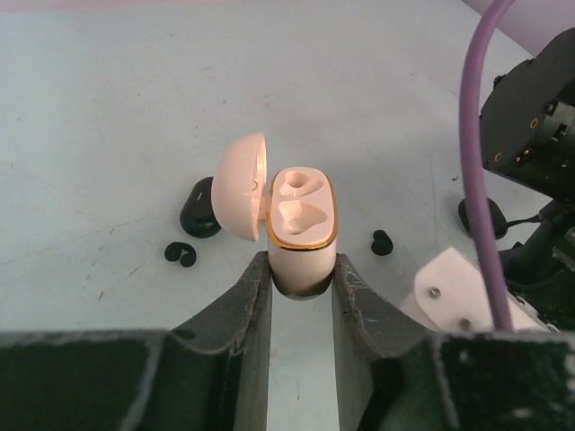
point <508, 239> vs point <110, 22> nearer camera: point <508, 239>
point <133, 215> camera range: 367 mm
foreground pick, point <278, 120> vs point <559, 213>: point <559, 213>
